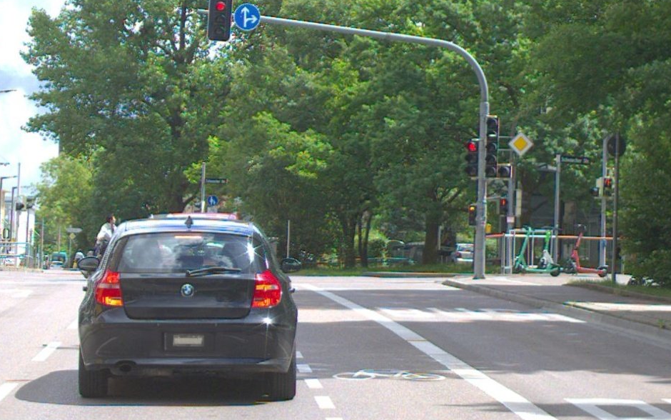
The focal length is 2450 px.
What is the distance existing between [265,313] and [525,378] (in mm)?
4453

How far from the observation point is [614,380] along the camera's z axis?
22064 millimetres

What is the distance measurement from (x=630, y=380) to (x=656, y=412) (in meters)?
3.31

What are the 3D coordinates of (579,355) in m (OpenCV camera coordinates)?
(2.56, 1.51, 25.66)

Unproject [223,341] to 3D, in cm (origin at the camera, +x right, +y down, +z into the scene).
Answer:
(-84, 98, 1839)

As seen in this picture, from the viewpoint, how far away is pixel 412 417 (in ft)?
58.6

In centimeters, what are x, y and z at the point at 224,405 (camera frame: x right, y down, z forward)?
(-85, 149, 1875)

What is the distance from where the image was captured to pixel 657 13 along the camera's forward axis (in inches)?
1597

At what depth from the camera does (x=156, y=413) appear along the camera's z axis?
58.7 ft

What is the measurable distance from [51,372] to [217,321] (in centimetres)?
399

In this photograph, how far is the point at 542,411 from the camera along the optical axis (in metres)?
18.6

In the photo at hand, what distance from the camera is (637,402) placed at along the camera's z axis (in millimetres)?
19433

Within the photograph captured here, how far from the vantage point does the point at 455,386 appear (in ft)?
68.6

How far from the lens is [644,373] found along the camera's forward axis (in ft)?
75.6

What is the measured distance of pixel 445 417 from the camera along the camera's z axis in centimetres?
1787
